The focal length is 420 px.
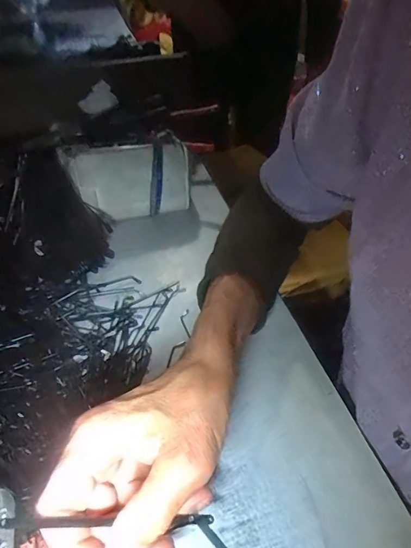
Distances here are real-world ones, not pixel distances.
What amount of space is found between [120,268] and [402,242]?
0.270m

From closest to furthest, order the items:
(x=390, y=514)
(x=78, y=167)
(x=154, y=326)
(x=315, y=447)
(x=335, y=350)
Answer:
(x=390, y=514) < (x=315, y=447) < (x=154, y=326) < (x=78, y=167) < (x=335, y=350)

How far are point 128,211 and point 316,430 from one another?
29.5 cm

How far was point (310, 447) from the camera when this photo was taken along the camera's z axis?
0.906 feet

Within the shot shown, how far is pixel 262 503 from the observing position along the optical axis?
0.825 ft

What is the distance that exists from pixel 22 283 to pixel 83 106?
281 mm

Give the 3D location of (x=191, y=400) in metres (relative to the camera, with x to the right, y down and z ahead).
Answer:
(-0.007, 0.064, 0.211)

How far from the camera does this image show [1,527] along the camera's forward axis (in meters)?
0.212

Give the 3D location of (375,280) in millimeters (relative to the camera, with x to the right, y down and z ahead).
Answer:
(91, 4, 223)

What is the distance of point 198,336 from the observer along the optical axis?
0.840ft

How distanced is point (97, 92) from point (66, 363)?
0.373m

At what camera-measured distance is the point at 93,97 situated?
0.533 metres

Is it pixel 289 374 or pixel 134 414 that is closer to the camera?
pixel 134 414

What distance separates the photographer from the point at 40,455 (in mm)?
262

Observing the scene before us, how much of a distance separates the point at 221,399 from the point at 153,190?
295 mm

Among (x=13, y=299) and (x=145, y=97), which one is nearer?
(x=13, y=299)

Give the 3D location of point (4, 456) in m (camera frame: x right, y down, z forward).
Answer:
(-0.123, 0.112, 0.255)

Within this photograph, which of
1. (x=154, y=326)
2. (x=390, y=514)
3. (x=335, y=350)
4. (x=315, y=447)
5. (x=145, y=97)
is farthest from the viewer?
(x=335, y=350)

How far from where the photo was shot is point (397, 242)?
0.208 meters

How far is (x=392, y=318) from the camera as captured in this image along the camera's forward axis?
8.71 inches

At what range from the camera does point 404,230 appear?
8.06 inches

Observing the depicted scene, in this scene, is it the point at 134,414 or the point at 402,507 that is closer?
the point at 134,414

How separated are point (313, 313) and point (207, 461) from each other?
1.741 ft
